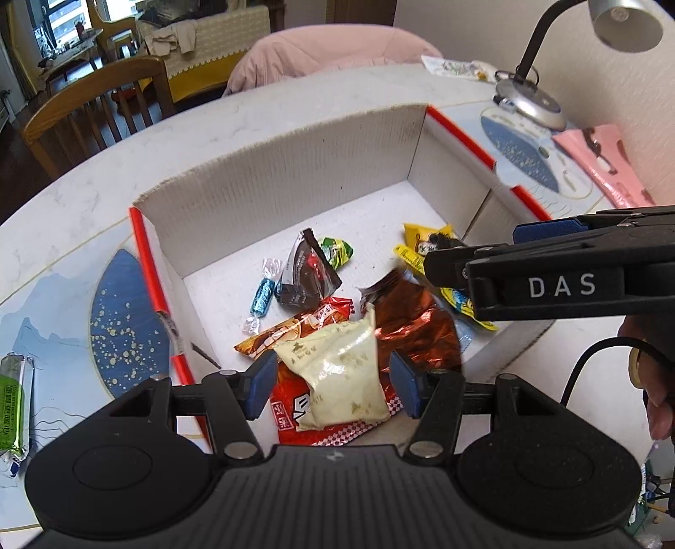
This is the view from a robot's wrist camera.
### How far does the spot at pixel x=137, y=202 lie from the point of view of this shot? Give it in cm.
About 19 centimetres from the camera.

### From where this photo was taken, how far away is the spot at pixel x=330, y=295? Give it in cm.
26 centimetres or so.

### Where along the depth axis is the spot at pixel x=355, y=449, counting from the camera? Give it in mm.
It's roughly 61 millimetres from the lens.

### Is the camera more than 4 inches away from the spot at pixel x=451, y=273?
Yes

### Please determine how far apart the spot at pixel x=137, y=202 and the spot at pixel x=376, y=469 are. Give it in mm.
220 millimetres

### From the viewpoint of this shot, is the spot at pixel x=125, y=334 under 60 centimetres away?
Yes

